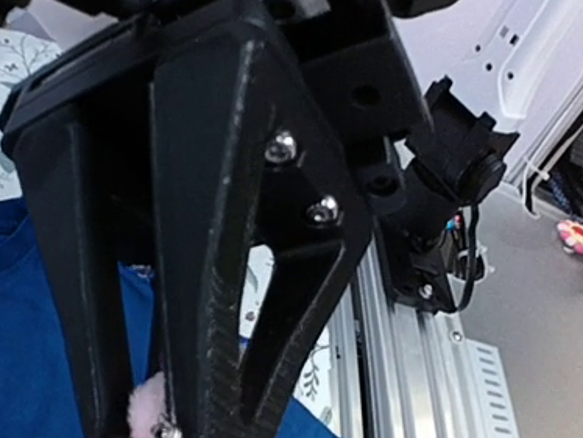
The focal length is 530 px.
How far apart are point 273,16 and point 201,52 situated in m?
0.03

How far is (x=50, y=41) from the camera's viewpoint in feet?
1.67

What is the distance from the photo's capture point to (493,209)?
2.085 feet

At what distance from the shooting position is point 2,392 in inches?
9.30

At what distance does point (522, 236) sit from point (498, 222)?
0.04 metres

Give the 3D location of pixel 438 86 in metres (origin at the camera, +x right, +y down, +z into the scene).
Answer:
(0.121, -0.107, 0.414)

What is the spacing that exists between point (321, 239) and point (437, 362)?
1.052 ft

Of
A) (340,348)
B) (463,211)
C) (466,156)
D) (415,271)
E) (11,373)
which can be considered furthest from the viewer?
(463,211)

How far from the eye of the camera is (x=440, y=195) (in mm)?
445

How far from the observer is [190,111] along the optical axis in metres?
0.09

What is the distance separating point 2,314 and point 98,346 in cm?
22.4

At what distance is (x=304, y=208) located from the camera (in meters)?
0.11

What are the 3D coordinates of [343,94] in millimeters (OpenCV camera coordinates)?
(12, -27, 115)

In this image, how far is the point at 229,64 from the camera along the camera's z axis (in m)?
0.09

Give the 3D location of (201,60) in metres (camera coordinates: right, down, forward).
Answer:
(-0.015, -0.028, 0.088)

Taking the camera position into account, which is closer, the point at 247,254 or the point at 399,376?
the point at 247,254

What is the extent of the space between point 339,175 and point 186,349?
0.180ft

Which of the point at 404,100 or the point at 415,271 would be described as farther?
the point at 415,271

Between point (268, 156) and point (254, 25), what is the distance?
0.02 m

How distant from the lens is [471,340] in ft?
1.44

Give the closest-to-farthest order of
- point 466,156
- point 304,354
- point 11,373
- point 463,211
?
point 304,354
point 11,373
point 466,156
point 463,211

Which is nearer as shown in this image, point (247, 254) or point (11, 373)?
point (247, 254)

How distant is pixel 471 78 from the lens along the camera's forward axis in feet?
1.29
